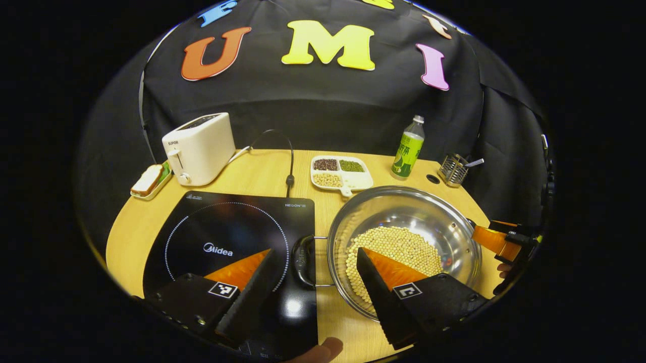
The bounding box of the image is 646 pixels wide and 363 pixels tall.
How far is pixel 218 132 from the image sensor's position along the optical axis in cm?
34.1

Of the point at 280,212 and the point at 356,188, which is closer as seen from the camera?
the point at 280,212

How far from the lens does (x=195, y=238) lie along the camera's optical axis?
0.531 feet

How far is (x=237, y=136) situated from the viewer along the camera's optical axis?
546mm

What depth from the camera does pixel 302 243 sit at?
174mm

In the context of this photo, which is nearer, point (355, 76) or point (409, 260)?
point (409, 260)

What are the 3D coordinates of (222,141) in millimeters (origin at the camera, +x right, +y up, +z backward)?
(-277, 132, -372)

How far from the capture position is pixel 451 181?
388 millimetres

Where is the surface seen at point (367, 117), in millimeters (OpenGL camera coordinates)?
(175, 295, -562)

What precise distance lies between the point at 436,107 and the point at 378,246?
2.266 feet

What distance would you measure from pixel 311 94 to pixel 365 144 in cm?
31.5

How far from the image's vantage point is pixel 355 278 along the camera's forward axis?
17.4 centimetres

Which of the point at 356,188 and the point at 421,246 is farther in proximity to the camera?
the point at 356,188

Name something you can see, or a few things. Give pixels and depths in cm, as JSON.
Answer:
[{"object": "silver pot", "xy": [404, 237], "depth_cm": 24.0}, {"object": "black cooktop", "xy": [232, 242], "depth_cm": 17.4}]

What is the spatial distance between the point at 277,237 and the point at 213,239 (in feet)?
0.301

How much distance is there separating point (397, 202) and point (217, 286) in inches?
11.26

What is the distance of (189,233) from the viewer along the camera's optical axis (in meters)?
0.166

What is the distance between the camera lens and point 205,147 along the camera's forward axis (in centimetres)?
29.3
